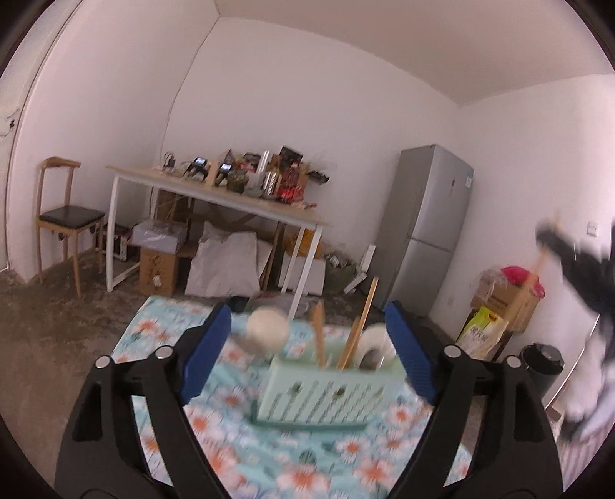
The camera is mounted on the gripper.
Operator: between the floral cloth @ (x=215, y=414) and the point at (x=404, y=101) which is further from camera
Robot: The point at (x=404, y=101)
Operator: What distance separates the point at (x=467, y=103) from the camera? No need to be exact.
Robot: About 7ft
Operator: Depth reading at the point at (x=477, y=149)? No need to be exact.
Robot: About 6ft
